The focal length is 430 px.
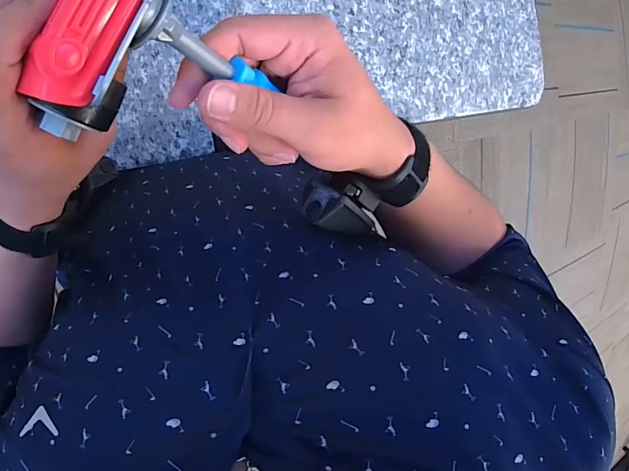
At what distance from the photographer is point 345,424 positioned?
0.649 feet

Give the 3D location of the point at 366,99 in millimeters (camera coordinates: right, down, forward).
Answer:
(31, -73, 223)

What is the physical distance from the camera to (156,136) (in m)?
0.392

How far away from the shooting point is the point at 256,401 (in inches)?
7.88

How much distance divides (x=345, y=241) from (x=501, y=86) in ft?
1.286

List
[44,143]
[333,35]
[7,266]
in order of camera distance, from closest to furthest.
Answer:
[44,143] < [333,35] < [7,266]

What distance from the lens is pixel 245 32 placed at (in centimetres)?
19.2

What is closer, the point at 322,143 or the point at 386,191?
the point at 322,143

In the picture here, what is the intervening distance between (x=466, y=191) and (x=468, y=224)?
0.098ft

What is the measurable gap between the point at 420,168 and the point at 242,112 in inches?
5.54

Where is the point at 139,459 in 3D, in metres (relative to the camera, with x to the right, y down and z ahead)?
(-0.075, 0.112, 0.172)

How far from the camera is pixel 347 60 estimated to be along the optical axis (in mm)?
210

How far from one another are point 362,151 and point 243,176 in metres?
0.153

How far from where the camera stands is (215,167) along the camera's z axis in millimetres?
372

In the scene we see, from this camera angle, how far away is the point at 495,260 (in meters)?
0.359

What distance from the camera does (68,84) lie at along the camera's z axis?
12.7 centimetres

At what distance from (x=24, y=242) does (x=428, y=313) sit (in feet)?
0.840

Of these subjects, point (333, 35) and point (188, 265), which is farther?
point (188, 265)

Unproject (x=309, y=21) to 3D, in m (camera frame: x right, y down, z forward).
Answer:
(0.001, -0.109, 0.199)

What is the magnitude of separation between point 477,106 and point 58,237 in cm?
50.9

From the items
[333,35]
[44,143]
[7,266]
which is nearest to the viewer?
[44,143]

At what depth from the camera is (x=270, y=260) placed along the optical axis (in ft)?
0.905

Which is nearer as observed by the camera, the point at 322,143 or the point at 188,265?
the point at 322,143
